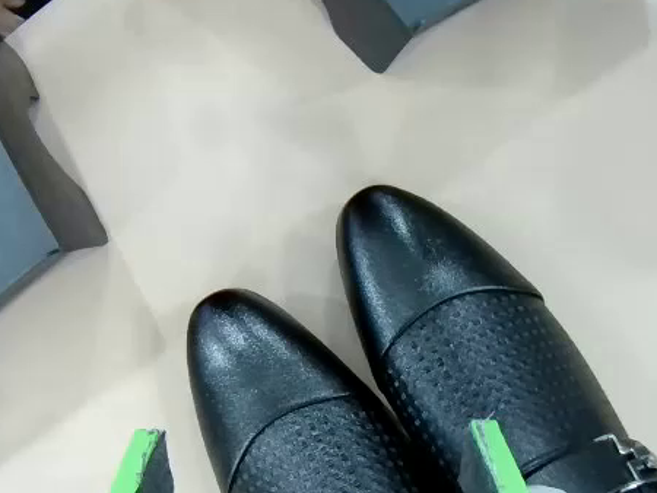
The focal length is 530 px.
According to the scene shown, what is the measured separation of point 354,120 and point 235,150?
0.064 m

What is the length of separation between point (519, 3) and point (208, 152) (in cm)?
20.3

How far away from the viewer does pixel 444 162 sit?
265 millimetres

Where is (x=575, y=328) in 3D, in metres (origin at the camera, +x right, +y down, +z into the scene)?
(0.123, 0.039, 0.241)

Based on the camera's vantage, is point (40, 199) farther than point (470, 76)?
No

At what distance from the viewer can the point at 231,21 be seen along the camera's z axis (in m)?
0.296

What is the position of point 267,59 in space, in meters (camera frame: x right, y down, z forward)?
(-0.034, -0.107, 0.287)

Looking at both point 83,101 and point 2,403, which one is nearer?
point 2,403

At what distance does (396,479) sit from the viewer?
180mm

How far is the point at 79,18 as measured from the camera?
12.20 inches

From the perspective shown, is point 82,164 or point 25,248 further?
point 82,164

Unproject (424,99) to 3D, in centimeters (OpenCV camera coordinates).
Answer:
(5.1, -7.9, 27.3)

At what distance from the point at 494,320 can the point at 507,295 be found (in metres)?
0.015

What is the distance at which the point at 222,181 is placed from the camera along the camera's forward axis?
27.3 cm

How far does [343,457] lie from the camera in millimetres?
186

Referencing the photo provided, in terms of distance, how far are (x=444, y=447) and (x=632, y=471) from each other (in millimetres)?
71

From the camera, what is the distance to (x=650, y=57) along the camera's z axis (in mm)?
269

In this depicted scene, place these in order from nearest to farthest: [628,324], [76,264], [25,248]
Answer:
1. [25,248]
2. [628,324]
3. [76,264]

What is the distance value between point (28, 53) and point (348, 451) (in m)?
0.325

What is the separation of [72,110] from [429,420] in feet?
0.878

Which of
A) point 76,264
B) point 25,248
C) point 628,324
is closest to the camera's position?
point 25,248

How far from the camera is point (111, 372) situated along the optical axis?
0.257m

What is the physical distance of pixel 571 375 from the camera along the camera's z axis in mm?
188
